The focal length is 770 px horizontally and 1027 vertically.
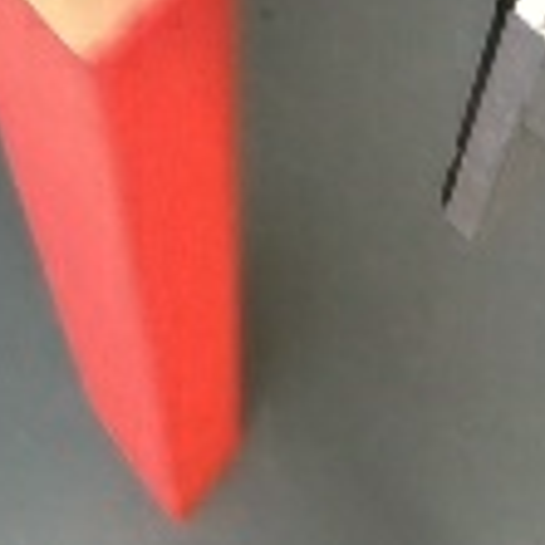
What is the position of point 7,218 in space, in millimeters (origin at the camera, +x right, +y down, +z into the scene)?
(-88, -14, 252)

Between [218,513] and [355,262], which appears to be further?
[355,262]

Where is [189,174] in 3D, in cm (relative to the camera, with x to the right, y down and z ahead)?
(-1.3, -1.2, 11.8)

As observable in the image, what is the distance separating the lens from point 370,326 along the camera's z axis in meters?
0.243

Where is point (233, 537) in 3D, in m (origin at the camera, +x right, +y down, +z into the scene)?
(-0.011, 0.054, 0.219)

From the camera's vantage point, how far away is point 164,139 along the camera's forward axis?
0.354ft

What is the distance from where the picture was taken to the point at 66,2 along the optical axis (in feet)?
0.294

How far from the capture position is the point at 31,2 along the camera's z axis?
9.0 centimetres

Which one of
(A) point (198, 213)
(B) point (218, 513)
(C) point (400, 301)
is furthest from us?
(C) point (400, 301)

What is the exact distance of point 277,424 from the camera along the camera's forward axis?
0.756ft

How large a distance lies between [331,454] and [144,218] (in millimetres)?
127

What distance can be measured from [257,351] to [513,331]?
0.079 m

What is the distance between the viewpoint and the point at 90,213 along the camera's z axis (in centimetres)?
11.9

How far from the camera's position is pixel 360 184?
262mm

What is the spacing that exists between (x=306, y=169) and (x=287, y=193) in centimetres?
1.0

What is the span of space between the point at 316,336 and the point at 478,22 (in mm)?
118

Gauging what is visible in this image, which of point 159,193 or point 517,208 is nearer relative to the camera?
point 159,193

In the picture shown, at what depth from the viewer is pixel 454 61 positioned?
0.926ft

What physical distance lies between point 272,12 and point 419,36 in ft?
0.184

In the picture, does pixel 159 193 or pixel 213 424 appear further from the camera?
pixel 213 424

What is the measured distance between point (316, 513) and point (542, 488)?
0.212 feet

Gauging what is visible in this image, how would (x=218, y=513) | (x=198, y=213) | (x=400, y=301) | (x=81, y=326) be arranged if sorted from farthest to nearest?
(x=400, y=301) → (x=218, y=513) → (x=81, y=326) → (x=198, y=213)

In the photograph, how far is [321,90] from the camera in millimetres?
276
